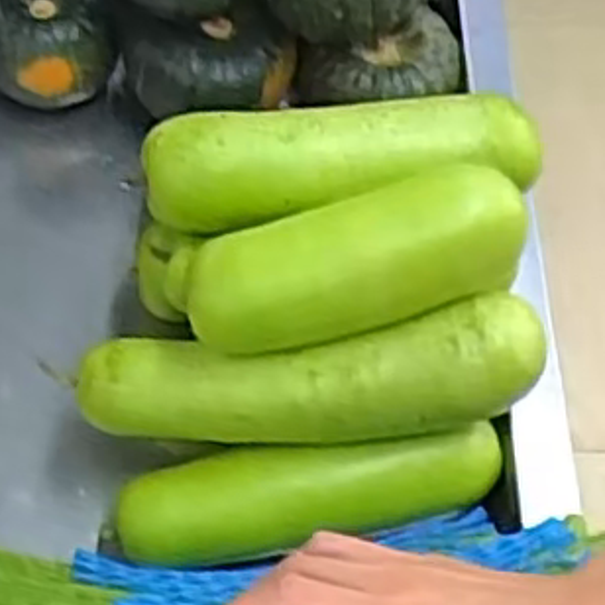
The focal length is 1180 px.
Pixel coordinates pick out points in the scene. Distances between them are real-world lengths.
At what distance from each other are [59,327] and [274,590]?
0.34 meters

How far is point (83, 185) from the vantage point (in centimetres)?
87.0

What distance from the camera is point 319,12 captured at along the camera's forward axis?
812mm

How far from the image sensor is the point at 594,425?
5.737 feet

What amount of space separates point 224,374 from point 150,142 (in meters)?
0.14

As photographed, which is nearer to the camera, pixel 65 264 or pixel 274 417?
pixel 274 417

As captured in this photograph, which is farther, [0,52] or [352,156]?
[0,52]

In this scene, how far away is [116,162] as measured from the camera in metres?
0.88

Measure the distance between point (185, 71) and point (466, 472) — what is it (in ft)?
1.13

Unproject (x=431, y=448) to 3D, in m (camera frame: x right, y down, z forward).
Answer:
(0.074, 0.084, 0.685)

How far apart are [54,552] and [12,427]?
8.3 cm

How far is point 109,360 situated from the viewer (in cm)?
66.6

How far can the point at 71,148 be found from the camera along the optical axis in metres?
0.88

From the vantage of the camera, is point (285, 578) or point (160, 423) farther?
point (160, 423)

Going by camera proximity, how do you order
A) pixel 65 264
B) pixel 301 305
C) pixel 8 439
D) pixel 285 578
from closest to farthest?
pixel 285 578
pixel 301 305
pixel 8 439
pixel 65 264

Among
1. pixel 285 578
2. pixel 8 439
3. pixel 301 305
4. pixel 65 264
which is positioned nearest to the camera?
pixel 285 578

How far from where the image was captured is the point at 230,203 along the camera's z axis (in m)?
0.67

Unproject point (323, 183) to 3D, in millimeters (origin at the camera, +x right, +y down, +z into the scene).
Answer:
(11, -67, 664)

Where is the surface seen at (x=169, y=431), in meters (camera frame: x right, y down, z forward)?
(-0.075, 0.073, 0.666)

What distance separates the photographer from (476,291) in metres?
0.65

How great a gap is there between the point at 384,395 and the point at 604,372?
119.4 centimetres

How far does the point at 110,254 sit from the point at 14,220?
0.258 feet

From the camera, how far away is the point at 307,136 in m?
0.67
